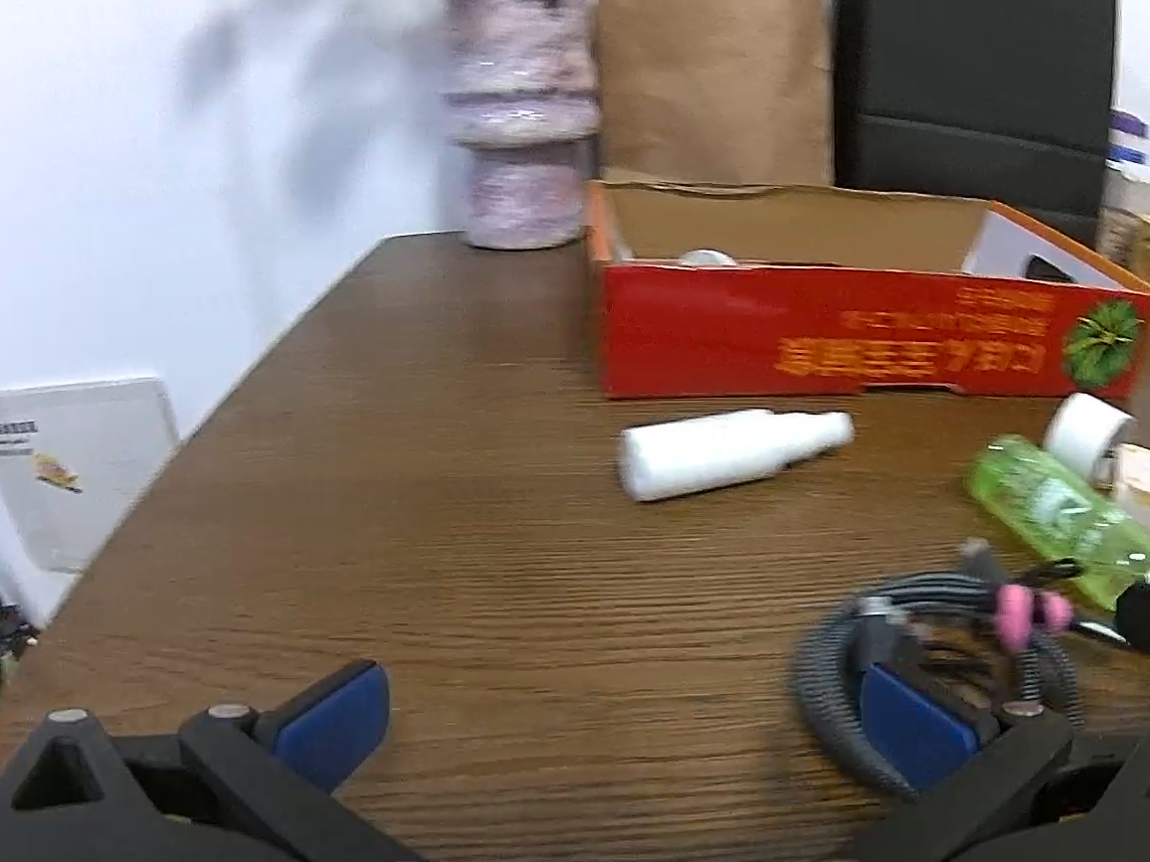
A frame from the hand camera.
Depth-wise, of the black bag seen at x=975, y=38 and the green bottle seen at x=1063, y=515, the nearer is the green bottle.
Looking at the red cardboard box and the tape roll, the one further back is the red cardboard box.
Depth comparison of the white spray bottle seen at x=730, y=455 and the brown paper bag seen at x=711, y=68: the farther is the brown paper bag.
